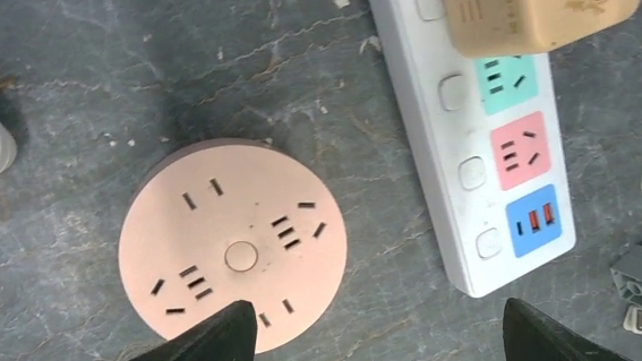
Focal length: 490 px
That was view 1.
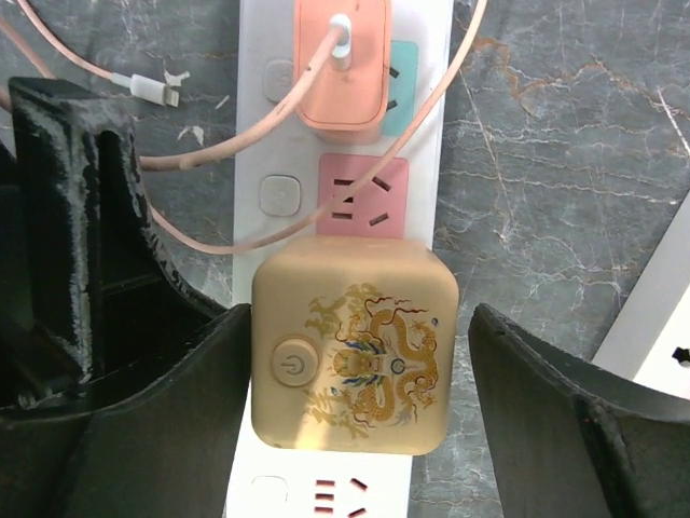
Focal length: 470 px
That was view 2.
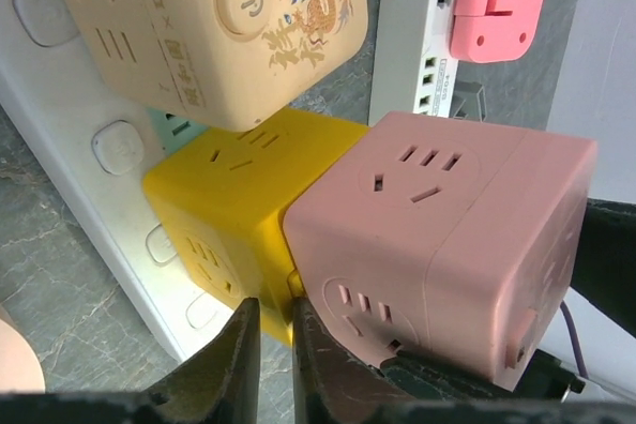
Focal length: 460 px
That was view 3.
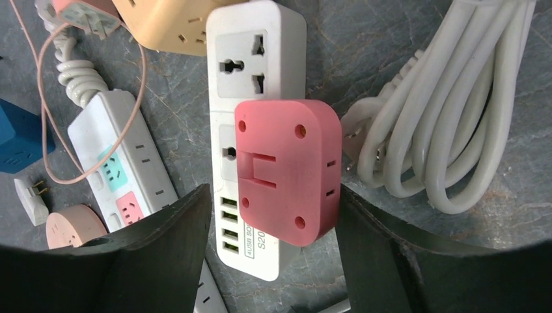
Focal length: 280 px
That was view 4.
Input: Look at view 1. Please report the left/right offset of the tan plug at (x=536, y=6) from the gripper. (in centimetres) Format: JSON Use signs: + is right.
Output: {"right_cm": 5.7}
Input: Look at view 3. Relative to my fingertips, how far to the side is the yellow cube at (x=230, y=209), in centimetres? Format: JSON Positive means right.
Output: {"right_cm": -1.2}
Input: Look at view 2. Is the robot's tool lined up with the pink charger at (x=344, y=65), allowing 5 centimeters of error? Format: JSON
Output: {"answer": false}
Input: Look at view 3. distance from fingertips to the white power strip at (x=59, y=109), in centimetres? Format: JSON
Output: {"answer_cm": 8.6}
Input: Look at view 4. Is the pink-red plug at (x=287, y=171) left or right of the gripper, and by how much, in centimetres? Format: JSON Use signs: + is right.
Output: {"right_cm": 0.7}
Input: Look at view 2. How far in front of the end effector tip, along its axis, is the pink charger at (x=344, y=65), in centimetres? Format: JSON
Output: {"answer_cm": 4.3}
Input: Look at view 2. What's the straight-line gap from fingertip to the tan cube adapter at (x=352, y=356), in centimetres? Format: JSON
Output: {"answer_cm": 2.6}
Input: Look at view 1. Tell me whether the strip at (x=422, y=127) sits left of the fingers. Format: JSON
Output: {"answer": false}
